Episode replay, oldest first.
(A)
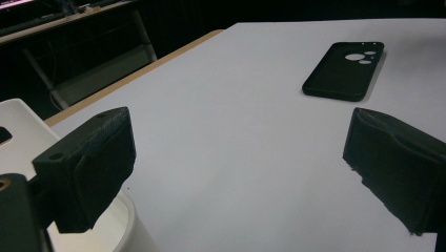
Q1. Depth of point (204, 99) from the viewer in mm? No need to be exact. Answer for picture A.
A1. It's roughly 367mm from the lens.

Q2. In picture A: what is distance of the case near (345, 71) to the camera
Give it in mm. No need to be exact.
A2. Approximately 344mm.

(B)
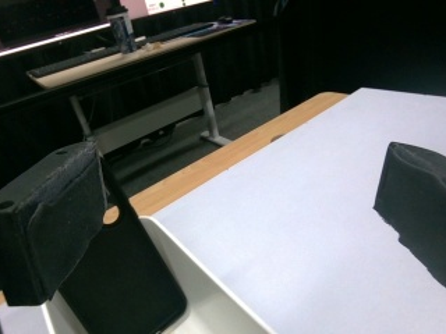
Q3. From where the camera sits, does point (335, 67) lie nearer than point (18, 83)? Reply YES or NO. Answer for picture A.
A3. YES

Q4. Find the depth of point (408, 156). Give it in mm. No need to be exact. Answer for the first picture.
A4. 64mm, roughly.

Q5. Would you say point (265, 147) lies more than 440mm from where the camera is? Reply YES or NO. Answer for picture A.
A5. NO

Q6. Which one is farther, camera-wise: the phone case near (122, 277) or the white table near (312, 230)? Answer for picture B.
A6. Looks like the white table.

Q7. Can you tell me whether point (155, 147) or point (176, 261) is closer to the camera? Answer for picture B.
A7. Point (176, 261) is nearer.

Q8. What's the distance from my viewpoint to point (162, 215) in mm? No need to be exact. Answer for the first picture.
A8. Its depth is about 209mm.

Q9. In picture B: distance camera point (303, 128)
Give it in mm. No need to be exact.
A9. It's roughly 567mm from the lens.

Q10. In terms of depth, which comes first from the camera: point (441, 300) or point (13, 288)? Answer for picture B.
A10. Pretty sure it's point (13, 288).

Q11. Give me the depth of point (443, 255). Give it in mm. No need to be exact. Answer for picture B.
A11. The camera is 74mm from point (443, 255).

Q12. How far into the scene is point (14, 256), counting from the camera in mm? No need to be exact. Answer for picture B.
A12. Close to 62mm.

